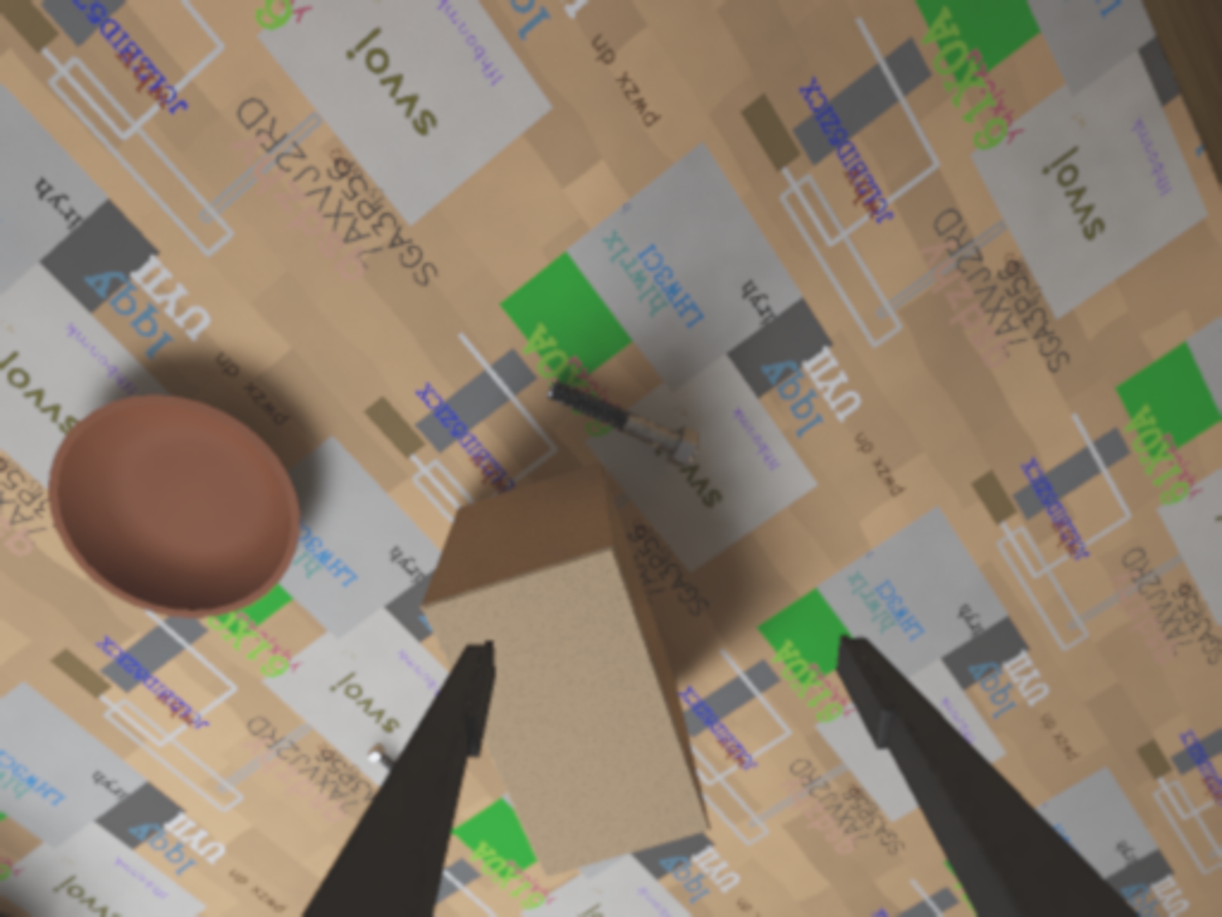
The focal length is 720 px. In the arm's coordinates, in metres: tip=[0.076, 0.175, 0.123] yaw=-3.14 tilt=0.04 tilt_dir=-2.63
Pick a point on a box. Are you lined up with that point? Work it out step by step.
Box: pixel (569, 672)
Going straight down, the gripper lands at: (631, 501)
Offset right in the image ≈ -0.024 m
Offset up in the image ≈ -0.023 m
Image right, in the arm's axes = (cos(yaw), sin(yaw)) = (cos(-3.14), sin(-3.14)) = (-1.000, -0.002)
Image up, in the arm's axes = (-sin(yaw), cos(yaw)) = (0.002, -1.000)
Move = offset right · image right + offset up · image up = -0.024 · (-1.000, -0.002) + (-0.023) · (0.002, -1.000) = (0.024, 0.023) m
Goal = tip + move = (0.076, 0.175) + (0.024, 0.023) = (0.100, 0.198) m
Length of the move = √(0.024² + 0.023²) = 0.033 m
Lined up (within 0.02 m)? 0.033 ≥ 0.02, so no
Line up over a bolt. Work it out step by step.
Bolt: pixel (628, 423)
Going straight down, the gripper lands at: (631, 501)
Offset right in the image ≈ -0.002 m
Offset up in the image ≈ 0.033 m
Image right, in the arm's axes = (cos(yaw), sin(yaw)) = (cos(-3.14), sin(-3.14)) = (-1.000, -0.002)
Image up, in the arm's axes = (-sin(yaw), cos(yaw)) = (0.002, -1.000)
Move = offset right · image right + offset up · image up = -0.002 · (-1.000, -0.002) + 0.033 · (0.002, -1.000) = (0.002, -0.033) m
Goal = tip + move = (0.076, 0.175) + (0.002, -0.033) = (0.078, 0.142) m
Length of the move = √(0.002² + (-0.033)²) = 0.033 m
Already lined up (within 0.02 m)? 0.033 ≥ 0.02, so no
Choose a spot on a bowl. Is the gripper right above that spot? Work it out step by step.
Bowl: pixel (173, 507)
Going straight down, the gripper lands at: (631, 501)
Offset right in the image ≈ -0.162 m
Offset up in the image ≈ 0.003 m
Image right, in the arm's axes = (cos(yaw), sin(yaw)) = (cos(-3.14), sin(-3.14)) = (-1.000, -0.002)
Image up, in the arm's axes = (-sin(yaw), cos(yaw)) = (0.002, -1.000)
Move = offset right · image right + offset up · image up = -0.162 · (-1.000, -0.002) + 0.003 · (0.002, -1.000) = (0.162, -0.003) m
Goal = tip + move = (0.076, 0.175) + (0.162, -0.003) = (0.238, 0.172) m
Length of the move = √(0.162² + (-0.003)²) = 0.162 m
Lined up (within 0.02 m)? 0.162 ≥ 0.02, so no
